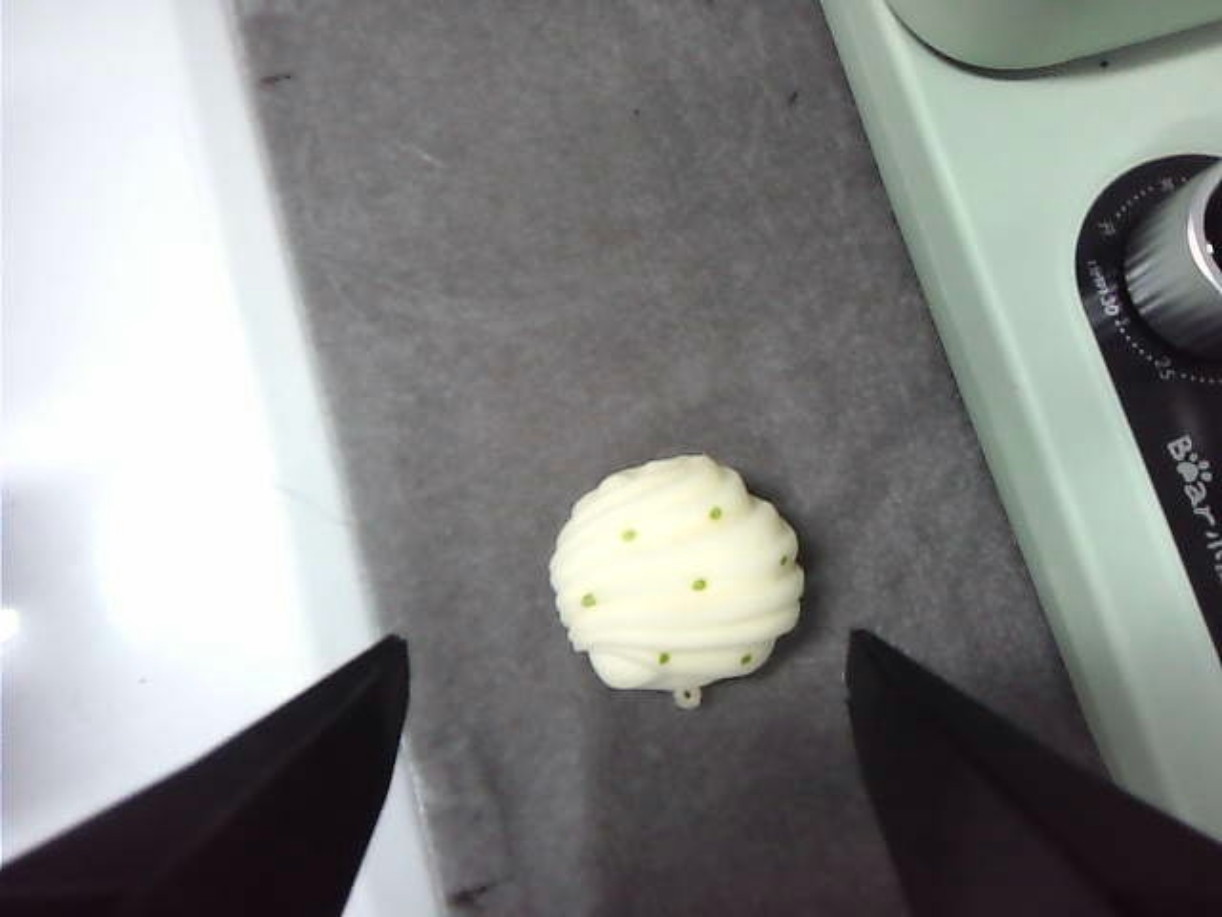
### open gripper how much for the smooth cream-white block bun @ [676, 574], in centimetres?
Around 5.2cm across.

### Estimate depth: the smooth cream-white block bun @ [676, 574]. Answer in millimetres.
I'd say 185mm.

